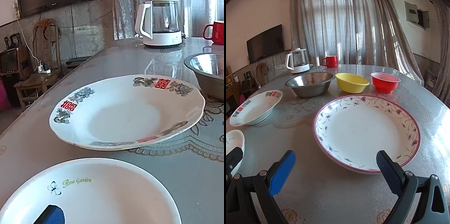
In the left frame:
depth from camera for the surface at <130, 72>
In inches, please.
approximately 19.2 inches
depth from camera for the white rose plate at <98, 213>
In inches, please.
approximately 6.6 inches
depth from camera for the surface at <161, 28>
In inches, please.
approximately 25.9 inches
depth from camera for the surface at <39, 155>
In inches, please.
approximately 10.6 inches
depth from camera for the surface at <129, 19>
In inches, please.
approximately 73.1 inches
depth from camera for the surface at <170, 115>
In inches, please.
approximately 10.9 inches
